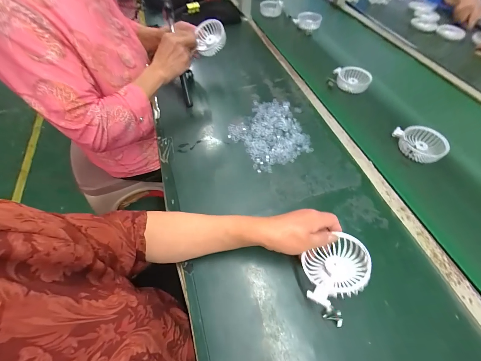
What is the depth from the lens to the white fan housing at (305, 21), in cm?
81.4
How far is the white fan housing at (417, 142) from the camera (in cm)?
48.9
